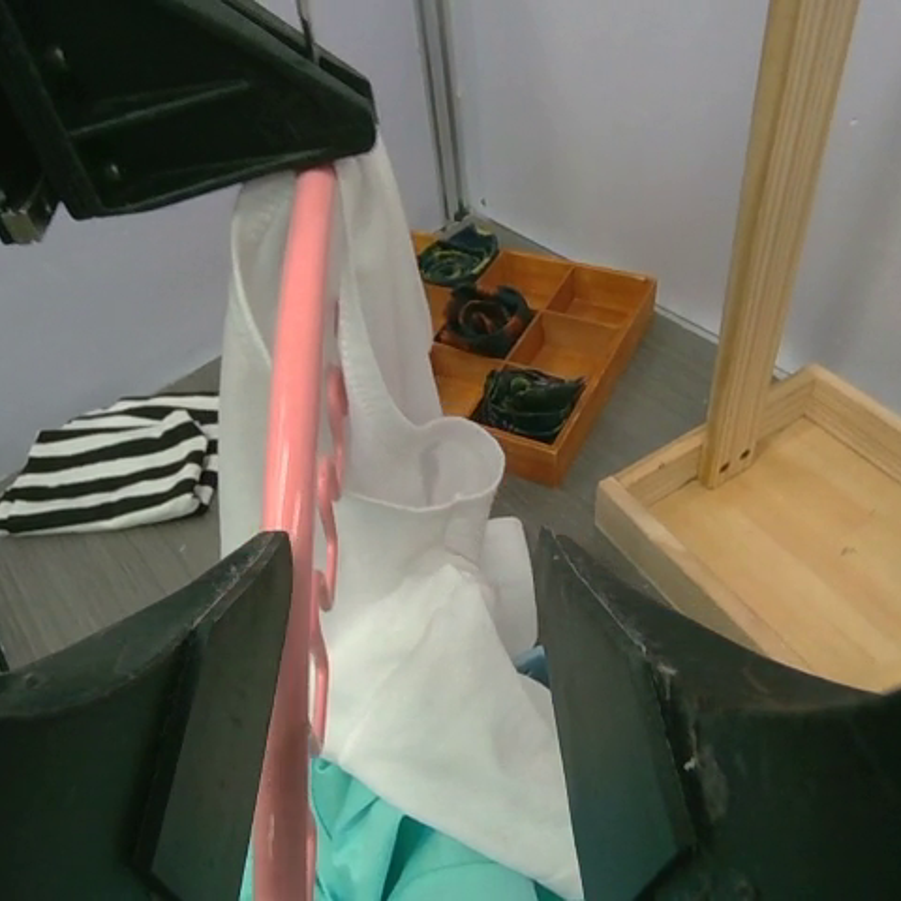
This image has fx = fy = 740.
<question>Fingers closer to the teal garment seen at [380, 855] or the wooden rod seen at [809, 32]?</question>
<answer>teal garment</answer>
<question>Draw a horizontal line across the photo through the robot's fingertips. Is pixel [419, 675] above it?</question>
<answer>no</answer>
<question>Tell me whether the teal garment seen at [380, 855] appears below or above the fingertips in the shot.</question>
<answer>below</answer>
